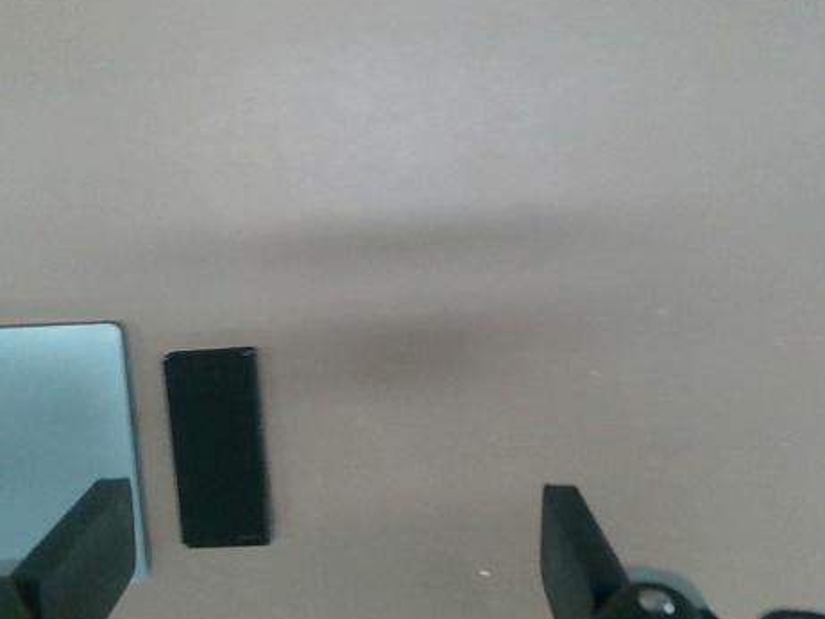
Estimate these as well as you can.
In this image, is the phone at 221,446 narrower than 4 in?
Yes.

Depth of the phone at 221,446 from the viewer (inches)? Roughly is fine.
About 21 in.

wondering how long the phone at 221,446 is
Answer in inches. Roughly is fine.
About 6 in.

